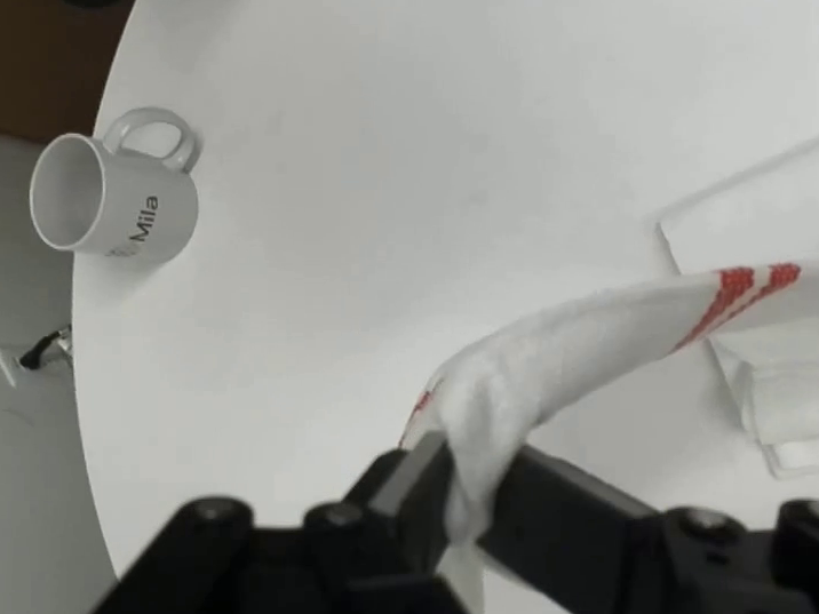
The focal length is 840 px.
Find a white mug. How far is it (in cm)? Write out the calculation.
Location: (113, 194)
Edges: (31, 184), (192, 184)
Size in pixels = 192 - 31 = 161 px
True size ~ 11.7 cm
Distance = focal length * true size / size in pixels = 840 * 11.7 / 161 = 61.0 cm
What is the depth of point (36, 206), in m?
0.610
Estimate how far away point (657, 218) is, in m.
0.464
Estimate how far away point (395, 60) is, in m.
0.556
